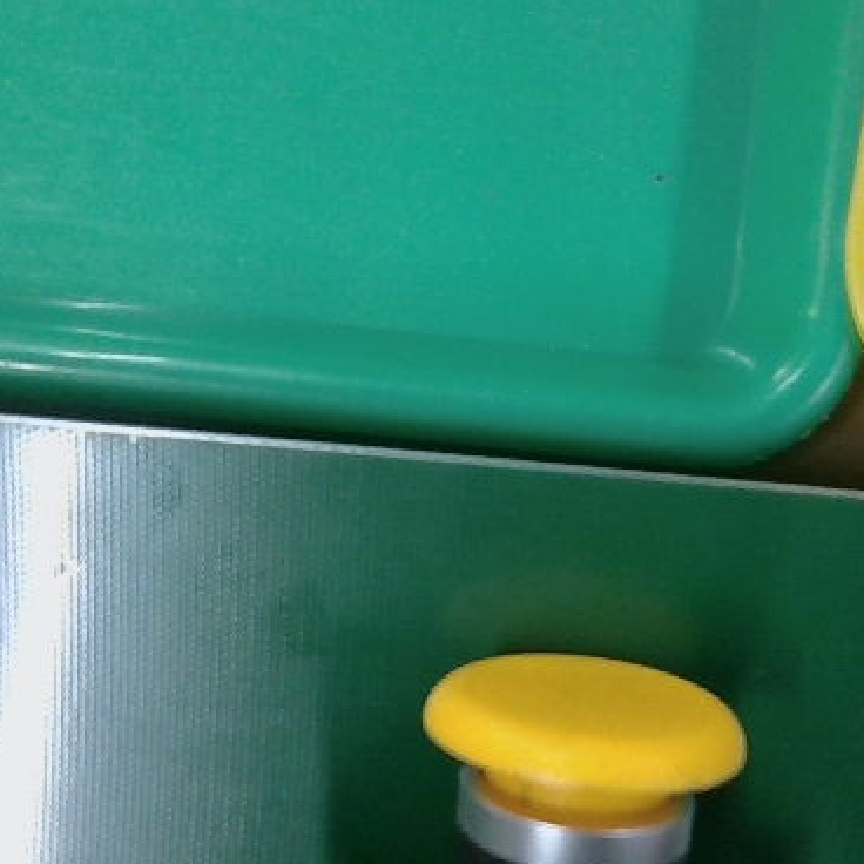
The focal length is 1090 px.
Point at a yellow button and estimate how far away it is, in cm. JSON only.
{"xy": [583, 740], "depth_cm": 12.6}
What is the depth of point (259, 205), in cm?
21.2
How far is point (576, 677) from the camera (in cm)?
14.3
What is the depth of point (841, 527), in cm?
15.0
